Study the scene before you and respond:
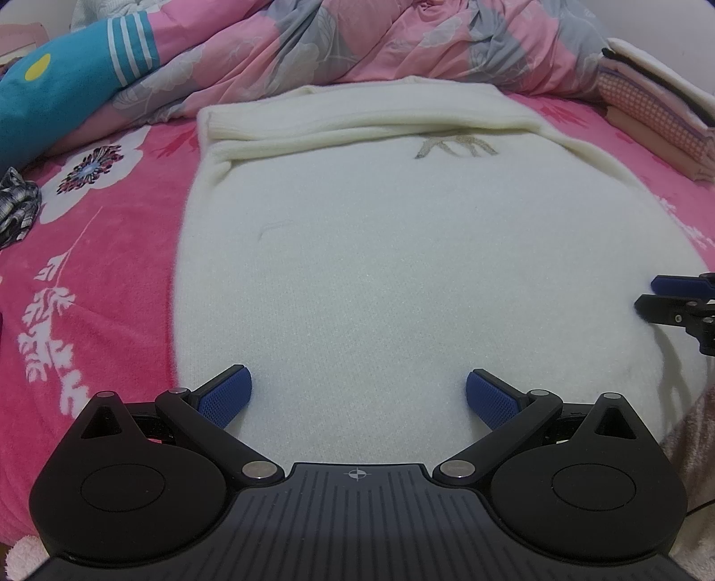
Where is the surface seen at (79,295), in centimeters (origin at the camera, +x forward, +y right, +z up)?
(18.5, -20.8, 0.0)

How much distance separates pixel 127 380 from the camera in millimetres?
146

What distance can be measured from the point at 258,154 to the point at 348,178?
0.340 ft

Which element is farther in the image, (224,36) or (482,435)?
(224,36)

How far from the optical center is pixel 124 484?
0.05 m

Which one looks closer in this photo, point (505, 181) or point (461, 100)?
point (505, 181)

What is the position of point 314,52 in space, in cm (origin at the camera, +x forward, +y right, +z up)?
(41.5, -6.9, 37.2)

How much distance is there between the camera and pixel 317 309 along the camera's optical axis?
0.17 meters

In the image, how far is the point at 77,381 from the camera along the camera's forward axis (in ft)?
0.46

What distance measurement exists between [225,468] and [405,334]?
0.376ft

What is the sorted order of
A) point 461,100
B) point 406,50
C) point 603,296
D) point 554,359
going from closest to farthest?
point 554,359, point 603,296, point 461,100, point 406,50

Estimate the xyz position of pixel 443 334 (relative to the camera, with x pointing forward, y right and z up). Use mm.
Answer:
(162, 42, -19)

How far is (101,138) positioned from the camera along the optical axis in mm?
419

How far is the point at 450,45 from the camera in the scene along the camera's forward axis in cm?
43.6

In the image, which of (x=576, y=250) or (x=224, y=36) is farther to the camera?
(x=224, y=36)

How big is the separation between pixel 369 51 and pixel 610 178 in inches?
17.12

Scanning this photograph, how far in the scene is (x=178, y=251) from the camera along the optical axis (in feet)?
0.66

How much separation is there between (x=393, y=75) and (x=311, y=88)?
155 mm

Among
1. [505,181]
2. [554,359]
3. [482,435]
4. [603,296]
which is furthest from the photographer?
[505,181]

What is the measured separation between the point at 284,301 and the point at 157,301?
8.6 cm

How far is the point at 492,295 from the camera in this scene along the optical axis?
0.18m

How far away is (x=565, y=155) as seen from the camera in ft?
1.00

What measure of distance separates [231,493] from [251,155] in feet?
0.99
